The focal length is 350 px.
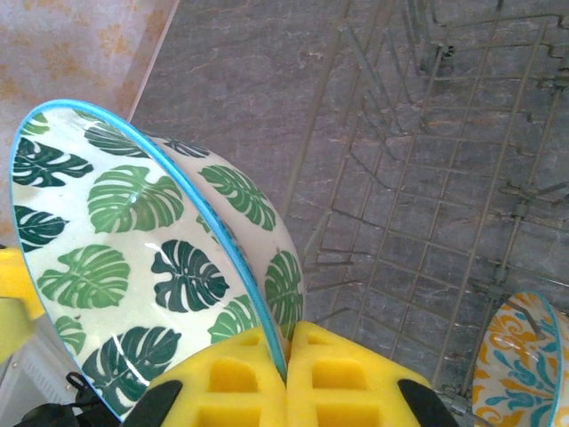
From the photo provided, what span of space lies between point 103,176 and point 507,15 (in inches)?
16.18

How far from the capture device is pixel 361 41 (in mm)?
417

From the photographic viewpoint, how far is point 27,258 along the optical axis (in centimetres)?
13.6

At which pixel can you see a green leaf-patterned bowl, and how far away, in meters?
(134, 267), 0.151 meters

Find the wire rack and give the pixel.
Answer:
(427, 178)

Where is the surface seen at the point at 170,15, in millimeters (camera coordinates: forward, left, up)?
(581, 199, 329)

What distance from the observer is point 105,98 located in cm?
61.6

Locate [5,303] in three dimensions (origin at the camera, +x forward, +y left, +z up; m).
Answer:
(0.117, 0.096, -0.032)

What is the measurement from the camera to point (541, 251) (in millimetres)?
310

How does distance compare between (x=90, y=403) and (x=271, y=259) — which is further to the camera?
(x=90, y=403)

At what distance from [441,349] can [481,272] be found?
0.083 metres

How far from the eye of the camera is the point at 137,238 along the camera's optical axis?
0.489 ft

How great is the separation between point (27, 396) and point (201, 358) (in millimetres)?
750

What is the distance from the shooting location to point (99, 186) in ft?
0.439

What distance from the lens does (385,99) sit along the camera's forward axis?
0.390 metres

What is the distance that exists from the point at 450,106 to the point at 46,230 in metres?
0.368

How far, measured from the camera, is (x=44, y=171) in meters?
0.123

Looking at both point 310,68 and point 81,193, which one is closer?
point 81,193

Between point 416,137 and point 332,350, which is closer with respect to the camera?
point 332,350
